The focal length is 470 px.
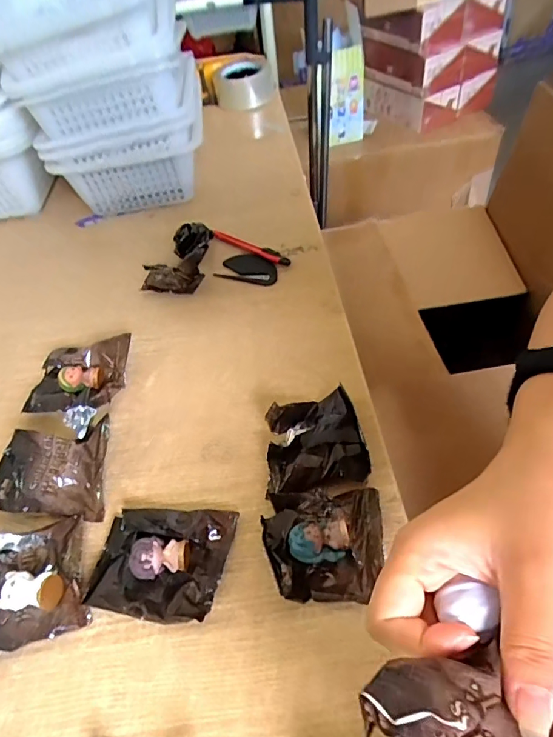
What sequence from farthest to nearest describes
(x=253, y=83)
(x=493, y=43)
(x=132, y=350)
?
(x=493, y=43)
(x=253, y=83)
(x=132, y=350)

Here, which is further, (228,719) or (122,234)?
(122,234)

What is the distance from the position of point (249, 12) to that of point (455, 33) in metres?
0.756

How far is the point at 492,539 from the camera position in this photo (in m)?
0.185

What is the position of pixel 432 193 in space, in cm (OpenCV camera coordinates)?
(42.1, -47.3, 125.9)

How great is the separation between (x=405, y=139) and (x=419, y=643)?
45.11 inches

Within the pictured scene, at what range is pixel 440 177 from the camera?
1212 mm

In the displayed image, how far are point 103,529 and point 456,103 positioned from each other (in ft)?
4.265

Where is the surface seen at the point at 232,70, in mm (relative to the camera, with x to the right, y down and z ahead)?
(-83, -563, 878)

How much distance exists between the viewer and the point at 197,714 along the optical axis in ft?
0.897

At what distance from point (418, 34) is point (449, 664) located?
136.8 centimetres

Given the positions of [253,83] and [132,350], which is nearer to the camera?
[132,350]

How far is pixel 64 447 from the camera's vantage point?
37.3 cm

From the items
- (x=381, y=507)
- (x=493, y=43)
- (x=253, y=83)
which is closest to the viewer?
(x=381, y=507)

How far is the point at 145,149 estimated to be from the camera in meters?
0.569

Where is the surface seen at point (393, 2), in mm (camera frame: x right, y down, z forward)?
(275, -858, 1090)

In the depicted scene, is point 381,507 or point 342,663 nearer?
point 342,663

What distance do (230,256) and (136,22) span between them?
0.256 metres

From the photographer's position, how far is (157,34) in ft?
1.672

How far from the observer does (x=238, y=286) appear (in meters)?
0.523

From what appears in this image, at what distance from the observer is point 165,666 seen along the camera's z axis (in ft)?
0.954

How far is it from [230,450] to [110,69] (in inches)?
17.24

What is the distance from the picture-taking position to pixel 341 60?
104.3 centimetres
